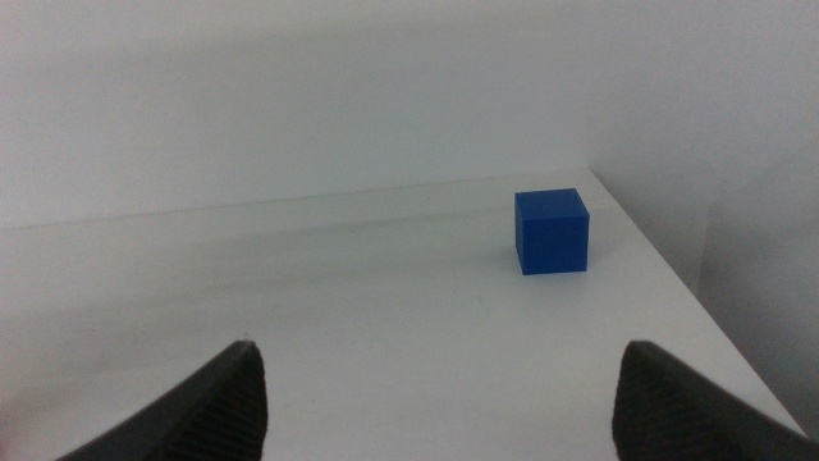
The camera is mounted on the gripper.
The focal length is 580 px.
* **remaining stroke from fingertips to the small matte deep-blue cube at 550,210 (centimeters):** 33
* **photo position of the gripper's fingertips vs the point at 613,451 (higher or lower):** higher
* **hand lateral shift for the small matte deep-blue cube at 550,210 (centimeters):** right 10
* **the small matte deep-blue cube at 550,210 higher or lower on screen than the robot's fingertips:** higher
